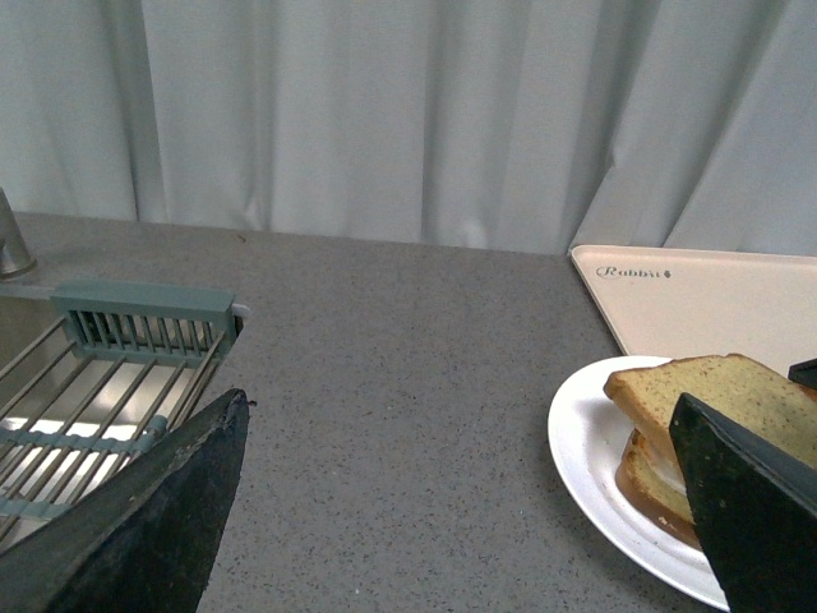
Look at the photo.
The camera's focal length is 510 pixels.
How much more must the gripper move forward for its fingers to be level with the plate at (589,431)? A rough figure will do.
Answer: 22cm
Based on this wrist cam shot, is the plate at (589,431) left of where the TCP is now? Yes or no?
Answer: No
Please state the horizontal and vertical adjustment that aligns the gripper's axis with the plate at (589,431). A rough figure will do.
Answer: Right: 13cm; down: 21cm
